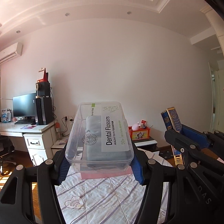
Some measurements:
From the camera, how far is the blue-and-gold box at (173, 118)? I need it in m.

Maybe 0.124m.

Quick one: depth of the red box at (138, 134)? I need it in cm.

Approximately 152.1cm.

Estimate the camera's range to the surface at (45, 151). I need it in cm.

The surface at (45, 151) sits about 102.1cm away.

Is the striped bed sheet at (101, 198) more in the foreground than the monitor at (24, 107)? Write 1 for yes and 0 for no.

1

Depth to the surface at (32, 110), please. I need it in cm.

Depth: 129.0cm.

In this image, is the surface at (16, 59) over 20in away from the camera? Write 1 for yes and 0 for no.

1

